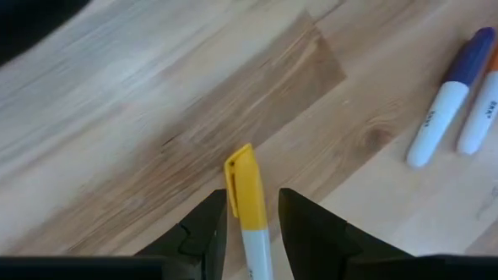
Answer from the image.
Q: For someone being photographed and looking back at this camera, is the purple-capped marker seen at [469, 62] on their right or left?
[A] right
[B] left
A: [B] left
Q: Using column numbers that increase to the right, is the column of the purple-capped marker seen at [469, 62] the bigger number compared with the yellow marker seen at [242, 174]?
[A] no
[B] yes
A: [B] yes
Q: A person stands across from the camera looking straight at it. To that person, is the yellow marker seen at [242, 174] on the left or right side of the orange-capped white marker seen at [483, 114]?
[A] left
[B] right
A: [B] right
Q: Suppose you tipped the photo onto its side so its top edge faced right. Which of the purple-capped marker seen at [469, 62] or the orange-capped white marker seen at [483, 114] would sit nearer the left edge?
[A] the orange-capped white marker
[B] the purple-capped marker
A: [A] the orange-capped white marker
Q: Scanning this photo from top to bottom, which of the purple-capped marker seen at [469, 62] or the orange-capped white marker seen at [483, 114] do you reach last?
[A] the purple-capped marker
[B] the orange-capped white marker
A: [B] the orange-capped white marker
